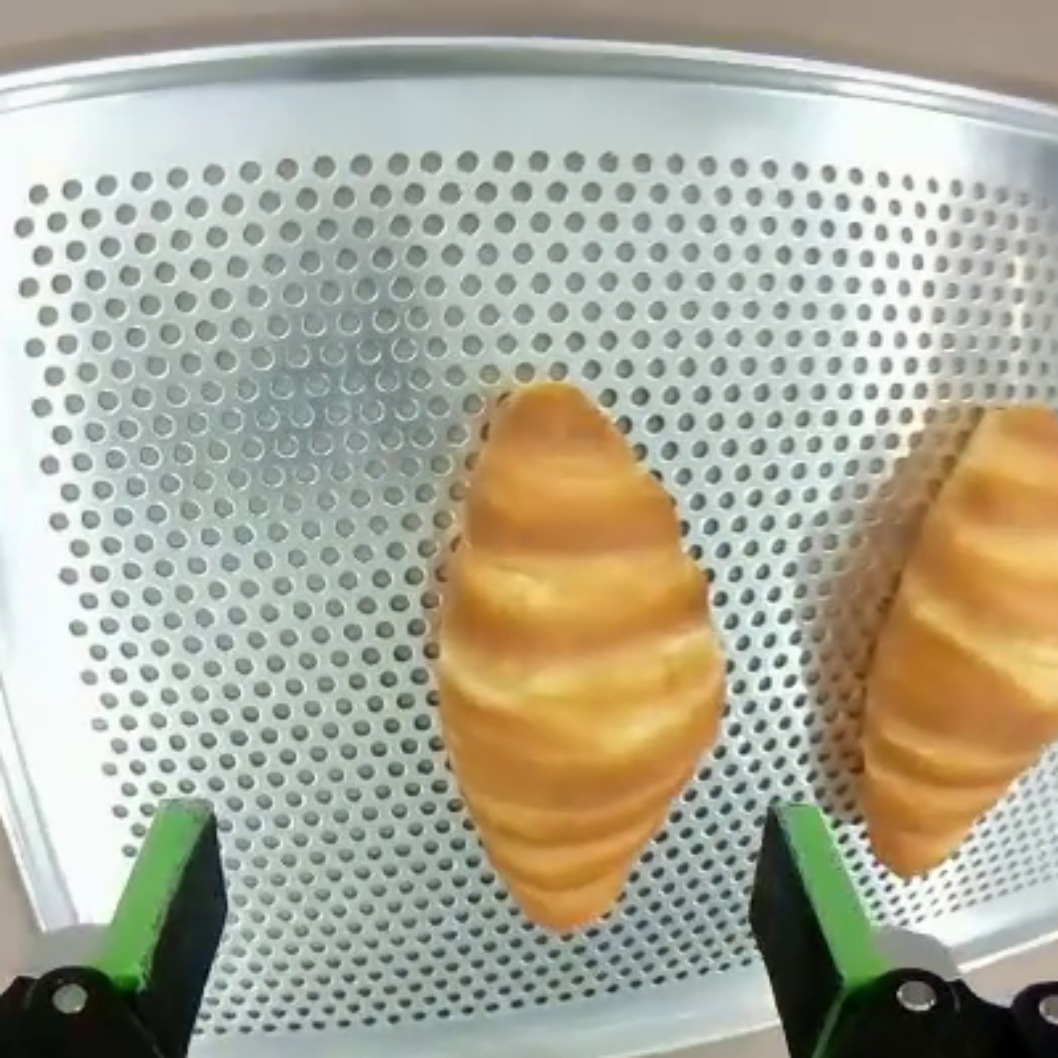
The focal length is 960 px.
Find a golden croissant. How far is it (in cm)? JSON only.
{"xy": [580, 662], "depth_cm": 20.0}
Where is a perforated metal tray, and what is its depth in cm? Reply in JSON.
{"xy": [220, 294], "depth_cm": 20.4}
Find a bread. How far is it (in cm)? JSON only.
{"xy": [985, 657], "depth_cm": 22.2}
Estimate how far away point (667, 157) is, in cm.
20.8
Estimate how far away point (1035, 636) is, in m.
0.218
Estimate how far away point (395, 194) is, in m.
0.201
